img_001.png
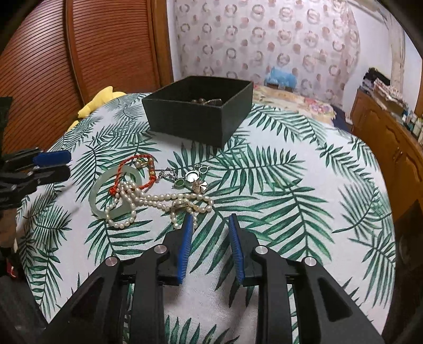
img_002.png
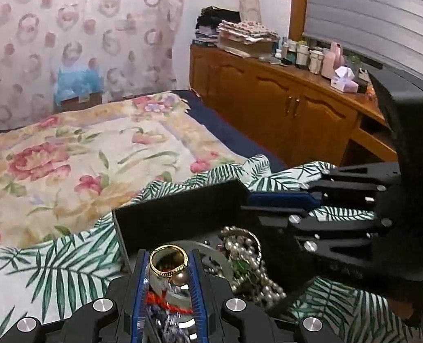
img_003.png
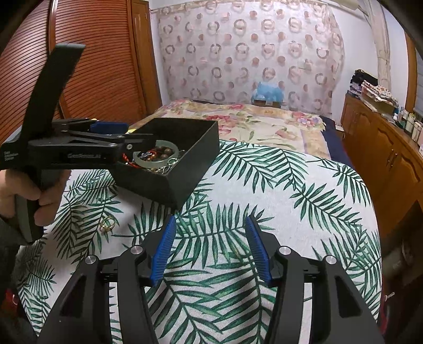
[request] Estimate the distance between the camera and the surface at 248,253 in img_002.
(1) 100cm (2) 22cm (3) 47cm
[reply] (2) 22cm
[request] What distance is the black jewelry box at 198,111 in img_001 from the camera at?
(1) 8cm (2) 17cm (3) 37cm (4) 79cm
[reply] (2) 17cm
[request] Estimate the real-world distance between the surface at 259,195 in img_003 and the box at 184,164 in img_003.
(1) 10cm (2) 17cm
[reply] (1) 10cm
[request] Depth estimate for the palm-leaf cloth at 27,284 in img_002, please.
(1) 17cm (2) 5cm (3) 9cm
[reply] (1) 17cm
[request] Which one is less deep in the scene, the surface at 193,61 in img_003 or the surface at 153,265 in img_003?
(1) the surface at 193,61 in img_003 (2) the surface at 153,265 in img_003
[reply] (2) the surface at 153,265 in img_003
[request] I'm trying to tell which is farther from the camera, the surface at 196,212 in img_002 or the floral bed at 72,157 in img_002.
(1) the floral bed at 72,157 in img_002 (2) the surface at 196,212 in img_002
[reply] (1) the floral bed at 72,157 in img_002
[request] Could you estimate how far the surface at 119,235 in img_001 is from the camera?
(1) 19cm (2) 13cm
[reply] (2) 13cm
